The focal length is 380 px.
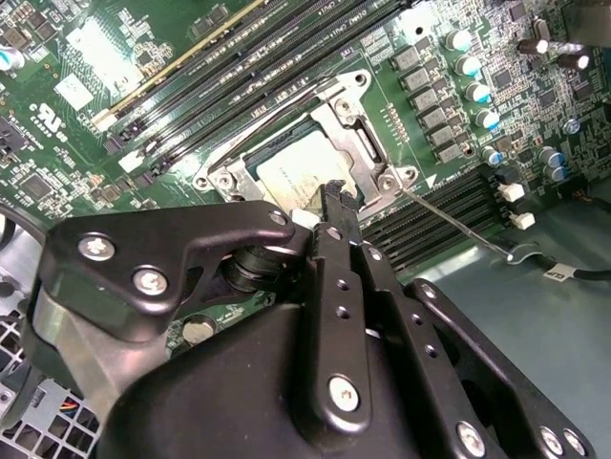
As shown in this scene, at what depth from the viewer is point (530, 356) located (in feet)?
0.534

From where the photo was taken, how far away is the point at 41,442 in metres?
0.217

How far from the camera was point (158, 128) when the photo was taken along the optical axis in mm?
179

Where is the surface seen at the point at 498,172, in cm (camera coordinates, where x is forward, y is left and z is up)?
(18.8, -9.7, 2.7)

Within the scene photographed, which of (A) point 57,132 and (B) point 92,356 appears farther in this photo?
(A) point 57,132

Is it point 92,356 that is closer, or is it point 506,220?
point 92,356

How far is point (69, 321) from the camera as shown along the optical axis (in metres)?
0.070

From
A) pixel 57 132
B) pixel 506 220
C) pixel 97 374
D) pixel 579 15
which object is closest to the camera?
pixel 97 374

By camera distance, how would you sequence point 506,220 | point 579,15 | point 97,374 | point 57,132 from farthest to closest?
point 506,220 > point 57,132 > point 579,15 > point 97,374

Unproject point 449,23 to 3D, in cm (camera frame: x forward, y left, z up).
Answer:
(16.6, -6.4, 9.0)

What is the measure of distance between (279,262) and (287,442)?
0.062m

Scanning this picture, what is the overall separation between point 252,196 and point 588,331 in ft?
0.534

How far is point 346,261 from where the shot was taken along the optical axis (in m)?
0.112

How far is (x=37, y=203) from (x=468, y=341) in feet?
0.703

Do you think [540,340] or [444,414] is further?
[540,340]

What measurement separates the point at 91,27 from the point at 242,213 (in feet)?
0.394

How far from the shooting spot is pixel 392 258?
222 millimetres

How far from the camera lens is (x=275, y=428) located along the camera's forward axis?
0.206ft

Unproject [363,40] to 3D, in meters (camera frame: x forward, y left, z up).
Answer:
(0.167, -0.026, 0.083)

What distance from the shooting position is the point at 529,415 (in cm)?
8.5

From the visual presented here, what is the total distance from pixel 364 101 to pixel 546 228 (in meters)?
0.124

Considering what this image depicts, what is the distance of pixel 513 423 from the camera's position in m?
0.086

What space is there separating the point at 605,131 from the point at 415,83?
10.9cm
